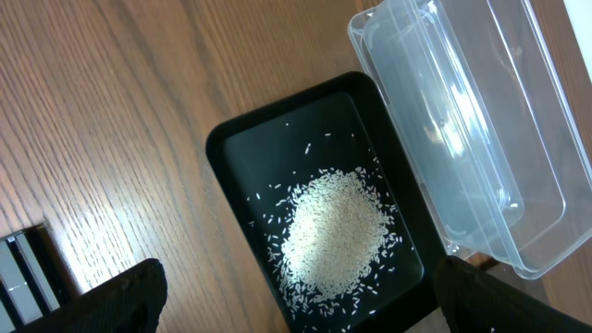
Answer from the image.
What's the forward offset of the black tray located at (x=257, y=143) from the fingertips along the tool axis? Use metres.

~0.220 meters.

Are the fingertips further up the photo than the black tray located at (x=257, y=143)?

No.

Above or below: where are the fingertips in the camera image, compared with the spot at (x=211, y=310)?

Above.

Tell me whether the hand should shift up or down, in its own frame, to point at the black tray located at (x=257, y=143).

Down.

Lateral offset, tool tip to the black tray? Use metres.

0.042 meters left.

